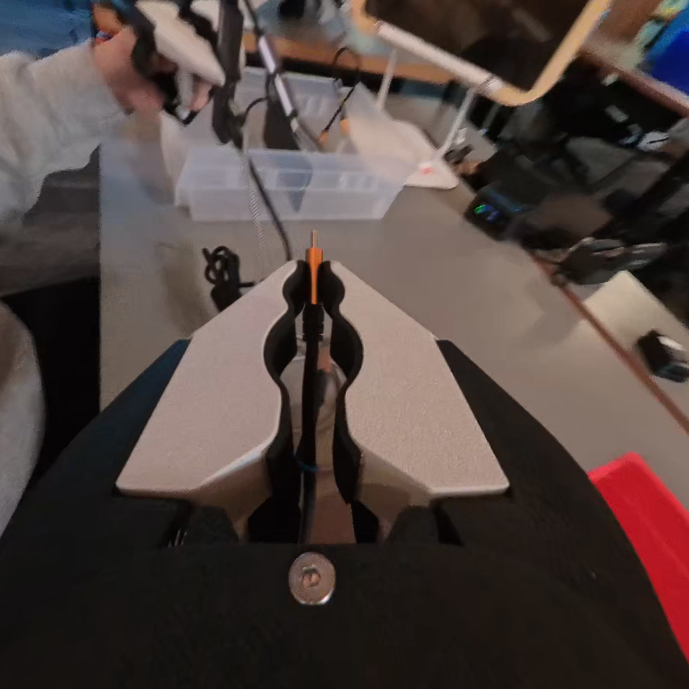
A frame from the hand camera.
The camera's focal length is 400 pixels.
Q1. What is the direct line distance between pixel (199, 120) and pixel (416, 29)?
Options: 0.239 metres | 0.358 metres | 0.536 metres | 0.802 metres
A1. 0.358 metres

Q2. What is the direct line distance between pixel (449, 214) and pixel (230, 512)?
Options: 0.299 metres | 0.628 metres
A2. 0.628 metres

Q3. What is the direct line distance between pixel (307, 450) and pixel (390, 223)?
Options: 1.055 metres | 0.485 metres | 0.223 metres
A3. 0.485 metres

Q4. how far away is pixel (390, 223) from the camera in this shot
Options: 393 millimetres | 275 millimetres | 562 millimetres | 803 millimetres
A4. 562 millimetres

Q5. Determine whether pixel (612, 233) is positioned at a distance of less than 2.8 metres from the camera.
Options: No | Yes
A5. Yes

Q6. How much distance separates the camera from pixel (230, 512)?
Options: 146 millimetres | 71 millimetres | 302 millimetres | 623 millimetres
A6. 71 millimetres

